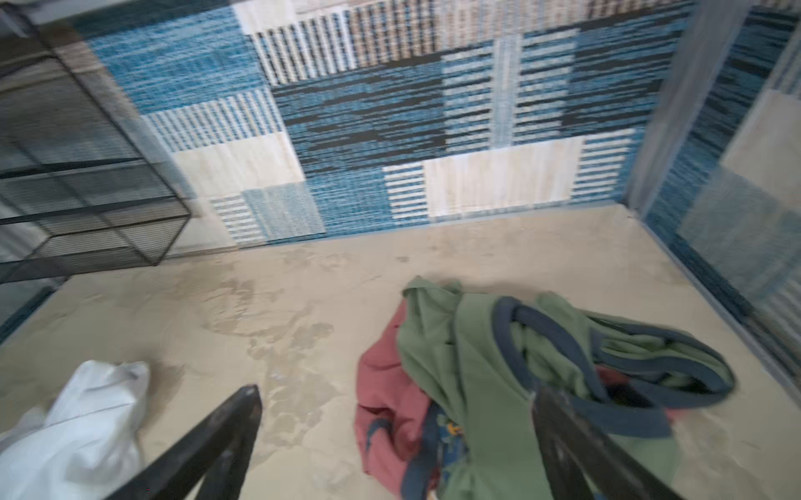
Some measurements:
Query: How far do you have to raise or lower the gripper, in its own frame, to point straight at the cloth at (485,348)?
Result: 86 millimetres down
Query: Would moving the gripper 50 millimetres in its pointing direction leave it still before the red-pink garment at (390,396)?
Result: yes
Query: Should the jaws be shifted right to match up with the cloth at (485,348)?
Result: yes
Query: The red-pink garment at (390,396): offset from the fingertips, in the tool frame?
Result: 3 millimetres left, then 168 millimetres down, then 129 millimetres forward
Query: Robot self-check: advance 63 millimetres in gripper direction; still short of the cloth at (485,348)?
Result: yes
